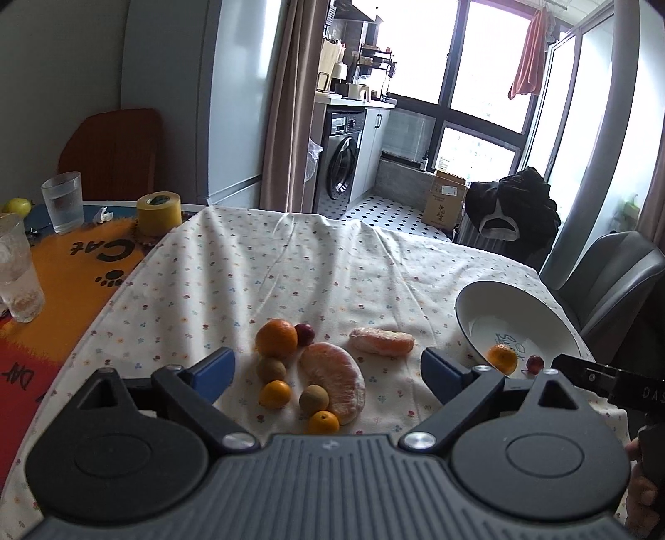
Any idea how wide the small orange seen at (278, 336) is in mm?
Around 41 millimeters across.
